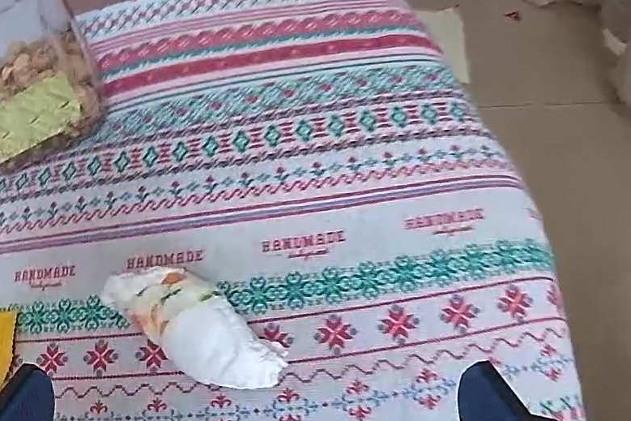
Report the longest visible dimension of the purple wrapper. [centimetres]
not in view

